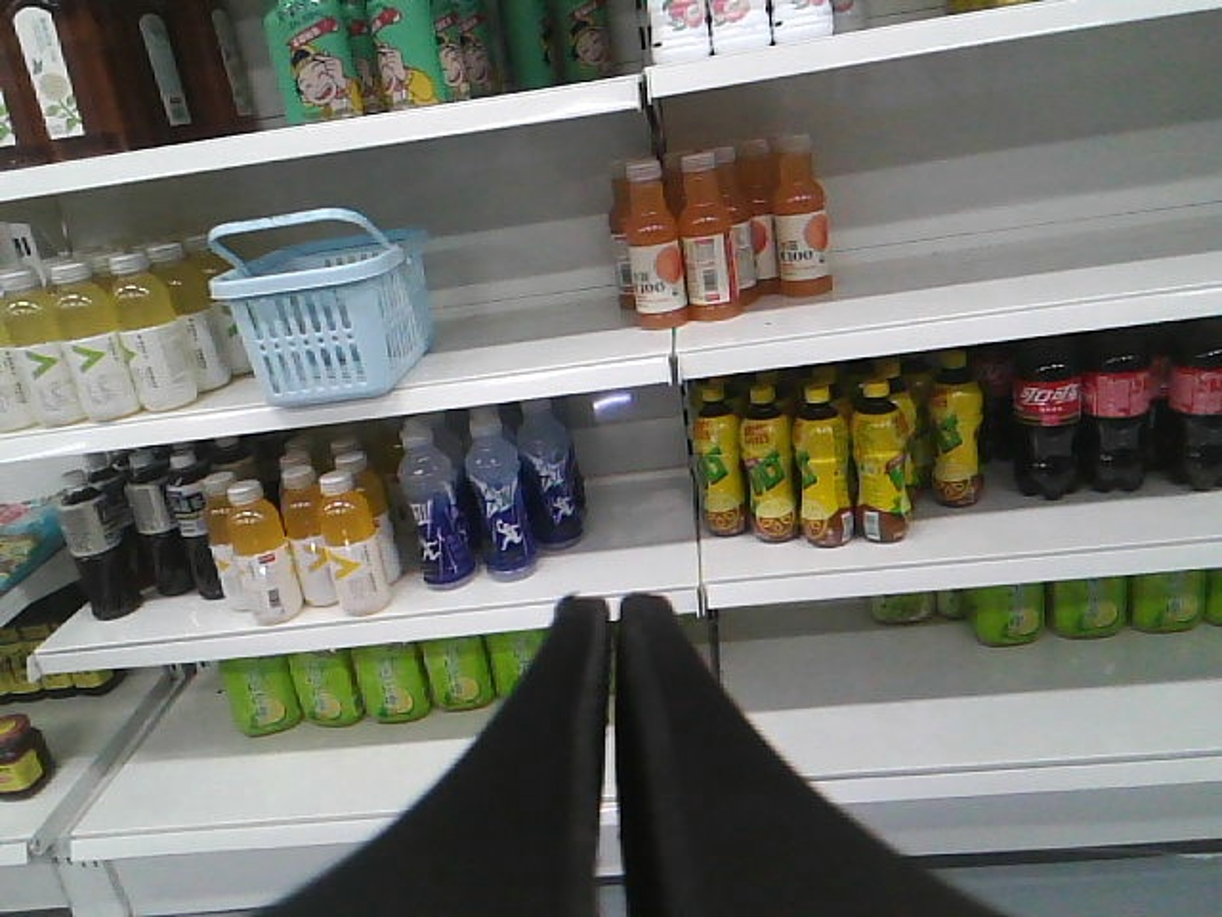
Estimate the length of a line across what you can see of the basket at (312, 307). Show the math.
Real span ~ 20.0 cm
Opposite edges: (235, 317), (426, 293)
Span in the image = sqrt((426 - 235)**2 + (317 - 293)**2) = 193 px
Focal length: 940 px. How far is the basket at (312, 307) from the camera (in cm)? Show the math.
Depth = focal length * real span / span in the image = 940 * 20.0 / 193 = 97.4 cm
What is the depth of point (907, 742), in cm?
121.0
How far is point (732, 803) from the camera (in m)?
0.075
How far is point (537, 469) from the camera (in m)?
1.086
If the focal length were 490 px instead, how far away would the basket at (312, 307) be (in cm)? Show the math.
Depth = focal length * real span / span in the image = 490 * 20.0 / 193 = 50.8 cm
